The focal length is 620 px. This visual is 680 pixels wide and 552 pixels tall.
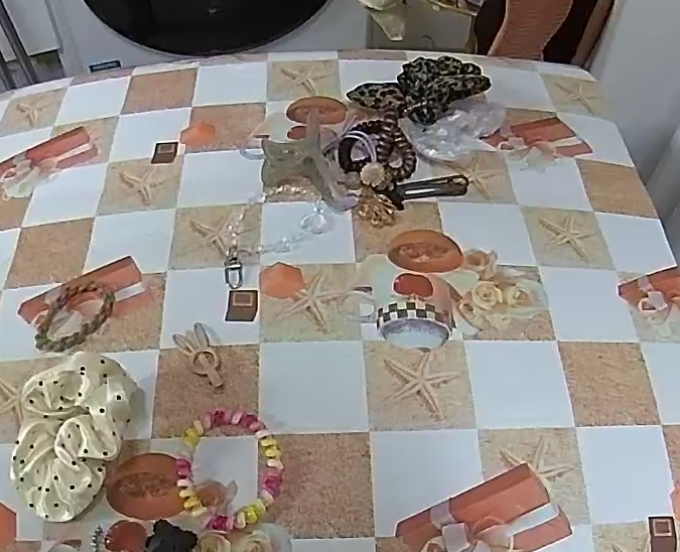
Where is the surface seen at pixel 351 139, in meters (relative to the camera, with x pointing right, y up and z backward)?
(0.009, 0.112, -0.496)

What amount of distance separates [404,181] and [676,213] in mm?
385

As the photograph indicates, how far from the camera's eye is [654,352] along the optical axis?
40.6 centimetres

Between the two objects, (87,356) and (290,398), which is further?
(290,398)

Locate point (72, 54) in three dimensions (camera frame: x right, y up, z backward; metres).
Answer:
(-0.530, 0.491, -1.153)

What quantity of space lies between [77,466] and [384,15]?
0.898 m

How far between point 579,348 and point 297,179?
24.6cm

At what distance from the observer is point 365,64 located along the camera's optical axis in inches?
22.97

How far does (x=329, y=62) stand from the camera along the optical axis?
1.919 ft

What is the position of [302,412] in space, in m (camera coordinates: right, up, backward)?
(-0.023, -0.082, -0.369)

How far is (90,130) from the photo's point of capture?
0.533 metres

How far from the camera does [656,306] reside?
43.1cm

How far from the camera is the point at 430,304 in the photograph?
420 mm

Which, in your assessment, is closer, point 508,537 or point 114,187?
point 508,537

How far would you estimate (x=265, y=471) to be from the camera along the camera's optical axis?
0.344 metres

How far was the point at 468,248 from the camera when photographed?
45.3 cm

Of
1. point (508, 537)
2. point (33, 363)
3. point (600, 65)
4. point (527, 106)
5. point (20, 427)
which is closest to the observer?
point (508, 537)

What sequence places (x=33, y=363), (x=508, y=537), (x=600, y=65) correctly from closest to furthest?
(x=508, y=537) → (x=33, y=363) → (x=600, y=65)

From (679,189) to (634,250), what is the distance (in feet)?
1.007

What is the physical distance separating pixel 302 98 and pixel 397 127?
0.332ft

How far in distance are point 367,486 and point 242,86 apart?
388mm

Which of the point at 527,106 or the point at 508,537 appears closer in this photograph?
the point at 508,537

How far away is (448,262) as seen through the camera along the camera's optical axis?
0.444 m
